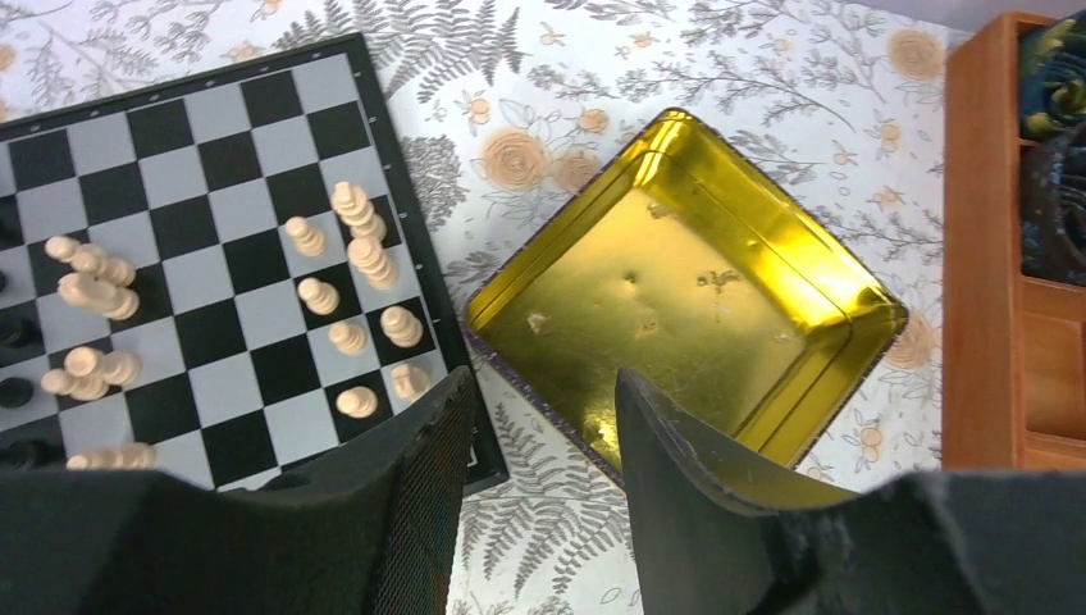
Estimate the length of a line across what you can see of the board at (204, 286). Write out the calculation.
Real span ≈ 20.8 cm
Edge pixels: (38, 330), (426, 229)
Span in the image = √((426 - 38)² + (330 - 229)²) = 401 px
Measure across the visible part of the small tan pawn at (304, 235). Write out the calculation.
Real span ≈ 2.6 cm
Edge pixels: (288, 219), (322, 253)
Span in the image = √((322 - 288)² + (253 - 219)²) = 48 px
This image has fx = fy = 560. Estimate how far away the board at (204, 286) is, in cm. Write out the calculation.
Depth = focal length · real span / span in the image = 560 · 20.8 / 401 = 29.0 cm
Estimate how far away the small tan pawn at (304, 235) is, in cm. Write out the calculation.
Depth = focal length · real span / span in the image = 560 · 2.6 / 48 = 30.3 cm
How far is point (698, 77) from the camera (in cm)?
36.6
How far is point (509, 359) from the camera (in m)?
0.315
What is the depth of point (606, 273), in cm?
32.9
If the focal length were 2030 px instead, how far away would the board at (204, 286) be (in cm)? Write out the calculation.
Depth = focal length · real span / span in the image = 2030 · 20.8 / 401 = 105.3 cm
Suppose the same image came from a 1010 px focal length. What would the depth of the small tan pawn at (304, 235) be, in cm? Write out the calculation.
Depth = focal length · real span / span in the image = 1010 · 2.6 / 48 = 54.7 cm
